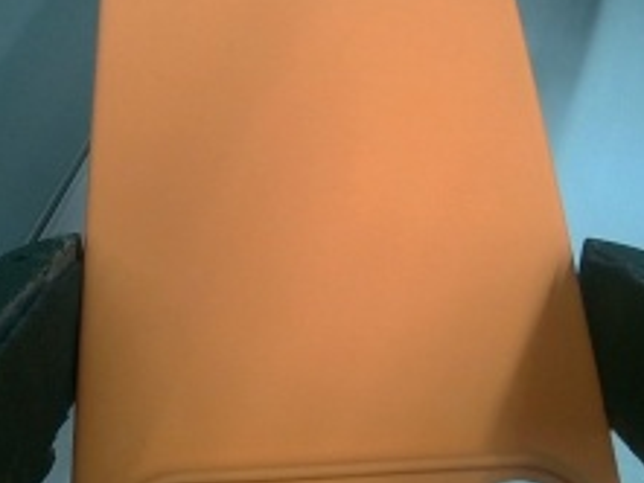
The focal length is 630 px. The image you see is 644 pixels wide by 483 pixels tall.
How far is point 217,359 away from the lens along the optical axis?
0.082 m

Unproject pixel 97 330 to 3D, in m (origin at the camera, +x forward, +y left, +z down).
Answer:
(0.083, 0.030, 0.012)

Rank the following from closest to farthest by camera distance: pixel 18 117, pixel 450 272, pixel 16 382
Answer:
pixel 16 382, pixel 450 272, pixel 18 117

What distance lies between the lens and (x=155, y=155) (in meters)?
0.089

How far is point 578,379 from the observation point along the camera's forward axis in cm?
8.7

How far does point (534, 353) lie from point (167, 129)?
60mm

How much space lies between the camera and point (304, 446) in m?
0.080

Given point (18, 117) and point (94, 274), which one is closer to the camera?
point (94, 274)

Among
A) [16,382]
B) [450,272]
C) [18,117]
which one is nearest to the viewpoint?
[16,382]

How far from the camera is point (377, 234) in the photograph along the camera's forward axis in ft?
0.291

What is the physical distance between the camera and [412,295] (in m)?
0.087

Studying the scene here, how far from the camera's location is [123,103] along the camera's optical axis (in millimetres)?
91

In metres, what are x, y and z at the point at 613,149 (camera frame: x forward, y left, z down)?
(0.214, -0.095, -0.030)

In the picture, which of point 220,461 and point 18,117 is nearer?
point 220,461

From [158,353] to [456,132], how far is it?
0.171ft

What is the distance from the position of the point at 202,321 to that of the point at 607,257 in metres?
0.056

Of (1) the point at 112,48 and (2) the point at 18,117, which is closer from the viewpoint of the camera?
(1) the point at 112,48

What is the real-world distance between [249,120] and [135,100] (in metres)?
0.017

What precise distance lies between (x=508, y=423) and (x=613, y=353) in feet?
0.057

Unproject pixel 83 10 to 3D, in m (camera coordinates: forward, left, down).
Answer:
(0.207, 0.081, -0.079)

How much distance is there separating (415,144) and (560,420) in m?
0.042

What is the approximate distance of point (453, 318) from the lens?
8.7 centimetres

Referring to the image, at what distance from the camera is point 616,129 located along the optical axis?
0.714 feet
